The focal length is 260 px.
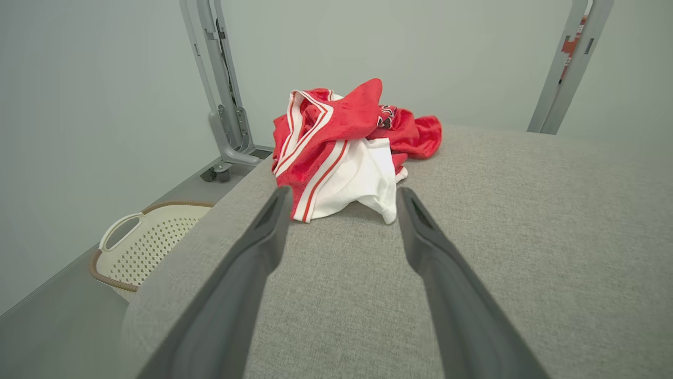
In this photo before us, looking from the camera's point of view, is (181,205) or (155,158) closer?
(181,205)

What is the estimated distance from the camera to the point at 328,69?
81.1cm

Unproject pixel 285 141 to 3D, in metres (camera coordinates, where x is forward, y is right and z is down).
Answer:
(0.344, -0.068, -0.052)

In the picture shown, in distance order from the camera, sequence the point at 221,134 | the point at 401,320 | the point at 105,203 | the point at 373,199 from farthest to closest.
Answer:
1. the point at 221,134
2. the point at 105,203
3. the point at 373,199
4. the point at 401,320

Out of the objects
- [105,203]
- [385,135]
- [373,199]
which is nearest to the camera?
[373,199]

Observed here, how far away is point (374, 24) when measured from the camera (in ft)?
2.31

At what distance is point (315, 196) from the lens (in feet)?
0.92

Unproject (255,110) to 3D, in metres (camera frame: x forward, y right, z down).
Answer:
(0.990, -0.312, -0.269)

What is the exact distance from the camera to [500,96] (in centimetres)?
68.8

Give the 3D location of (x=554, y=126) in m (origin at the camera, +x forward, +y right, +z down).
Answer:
(0.683, 0.599, -0.148)

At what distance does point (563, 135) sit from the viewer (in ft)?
2.25

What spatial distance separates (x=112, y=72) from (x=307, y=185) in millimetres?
665

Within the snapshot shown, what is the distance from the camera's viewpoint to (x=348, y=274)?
223 mm

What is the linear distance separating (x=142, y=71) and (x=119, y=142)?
0.20 m

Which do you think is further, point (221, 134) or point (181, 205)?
point (221, 134)

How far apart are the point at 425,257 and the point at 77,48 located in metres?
0.81

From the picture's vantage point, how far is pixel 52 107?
0.50 m

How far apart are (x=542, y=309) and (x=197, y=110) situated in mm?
962

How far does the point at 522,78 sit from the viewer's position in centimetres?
65.1

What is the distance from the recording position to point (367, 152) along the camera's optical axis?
0.950ft

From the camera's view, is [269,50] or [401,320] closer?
[401,320]

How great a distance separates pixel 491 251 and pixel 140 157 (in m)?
0.83

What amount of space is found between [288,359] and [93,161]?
2.316 feet
